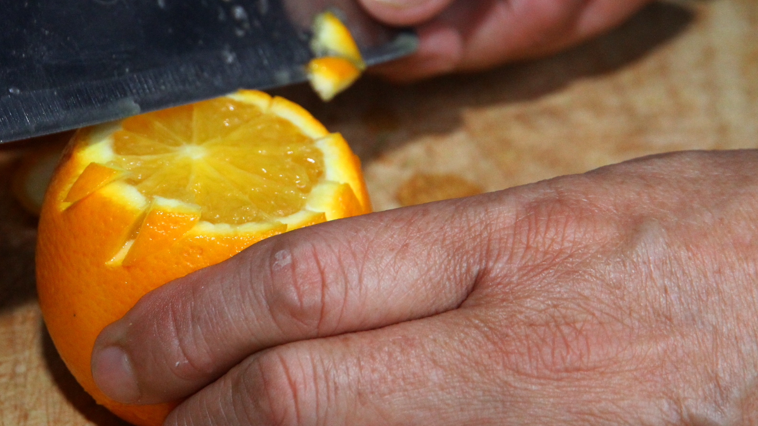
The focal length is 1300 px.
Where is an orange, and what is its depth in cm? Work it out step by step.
Position in the image: (177, 208)
Opposite edges: (39, 295), (318, 124)
Size in the image = sqrt((318 - 39)^2 + (295 - 124)^2) = 327 px
Physical size: about 6.5 cm
Depth = focal length * physical size / size in the image = 1300 * 6.5 / 327 = 25.8 cm
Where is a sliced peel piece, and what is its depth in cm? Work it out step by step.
Position in the image: (333, 57)
Opposite edges: (331, 12), (334, 96)
Size in the image = sqrt((334 - 331)^2 + (96 - 12)^2) = 84 px
Physical size: about 2.0 cm
Depth = focal length * physical size / size in the image = 1300 * 2.0 / 84 = 31.0 cm
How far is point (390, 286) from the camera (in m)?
0.239
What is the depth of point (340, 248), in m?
0.239
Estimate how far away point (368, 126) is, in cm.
35.4
